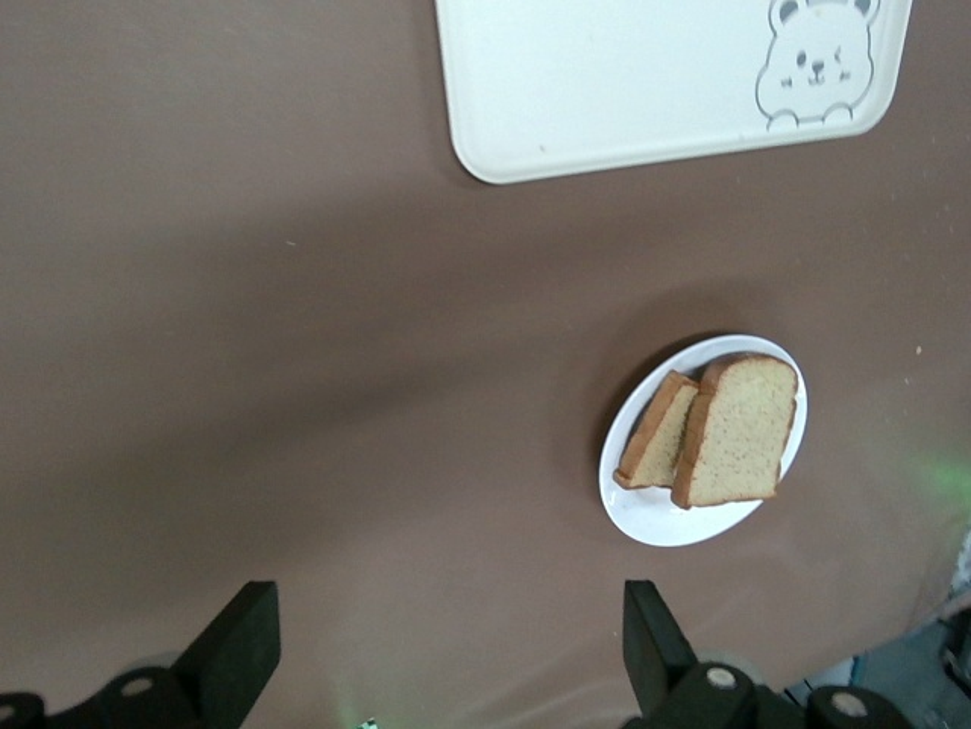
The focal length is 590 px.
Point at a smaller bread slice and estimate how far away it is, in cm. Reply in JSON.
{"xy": [648, 459], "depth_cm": 51.6}
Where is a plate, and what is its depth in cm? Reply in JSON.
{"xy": [645, 515], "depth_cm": 57.2}
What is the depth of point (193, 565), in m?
0.46
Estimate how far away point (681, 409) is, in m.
0.51
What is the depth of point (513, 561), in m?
0.56
